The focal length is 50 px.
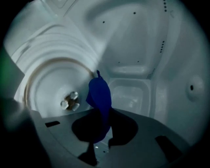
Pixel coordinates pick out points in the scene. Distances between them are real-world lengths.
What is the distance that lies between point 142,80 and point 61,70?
0.810ft

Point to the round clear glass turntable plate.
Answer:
(49, 87)

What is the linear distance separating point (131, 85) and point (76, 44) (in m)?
0.225

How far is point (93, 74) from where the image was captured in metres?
0.138

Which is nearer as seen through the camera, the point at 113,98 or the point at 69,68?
the point at 69,68

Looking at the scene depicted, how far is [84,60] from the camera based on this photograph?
0.349ft

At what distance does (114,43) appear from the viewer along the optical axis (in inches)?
4.28

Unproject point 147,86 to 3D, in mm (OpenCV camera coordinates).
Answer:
(159, 10, 156)

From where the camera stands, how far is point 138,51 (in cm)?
10.4

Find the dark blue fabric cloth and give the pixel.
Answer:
(100, 96)

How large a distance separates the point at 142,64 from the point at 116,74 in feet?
0.336

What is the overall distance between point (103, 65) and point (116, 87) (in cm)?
11.0

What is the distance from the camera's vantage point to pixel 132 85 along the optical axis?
0.195 metres

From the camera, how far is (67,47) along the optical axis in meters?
0.067

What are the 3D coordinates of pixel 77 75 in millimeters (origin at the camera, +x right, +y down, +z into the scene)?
(-65, -20, 103)

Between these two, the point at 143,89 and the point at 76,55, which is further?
the point at 143,89

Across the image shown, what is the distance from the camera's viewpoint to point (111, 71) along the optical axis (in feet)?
0.651

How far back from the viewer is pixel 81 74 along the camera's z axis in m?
0.111

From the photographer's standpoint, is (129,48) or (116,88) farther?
(116,88)
